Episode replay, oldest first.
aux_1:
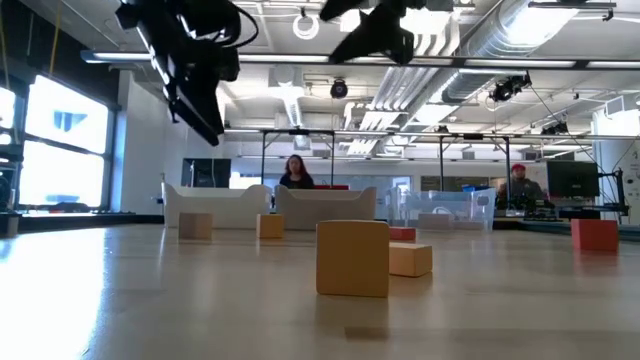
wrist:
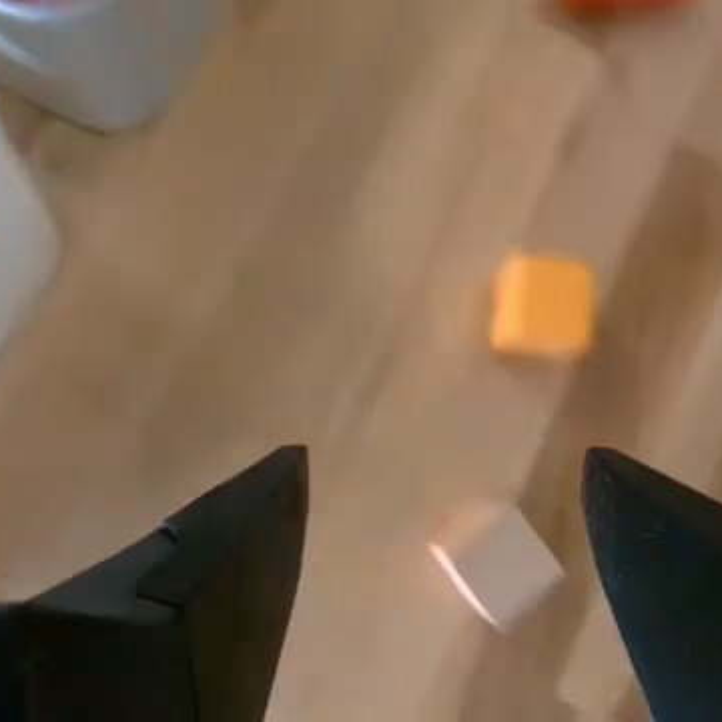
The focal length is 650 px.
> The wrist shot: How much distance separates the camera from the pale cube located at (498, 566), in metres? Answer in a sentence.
The photo places the pale cube located at (498, 566) at a depth of 0.210 meters.
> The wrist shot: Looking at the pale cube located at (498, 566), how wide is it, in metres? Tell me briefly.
The pale cube located at (498, 566) measures 0.031 meters across.
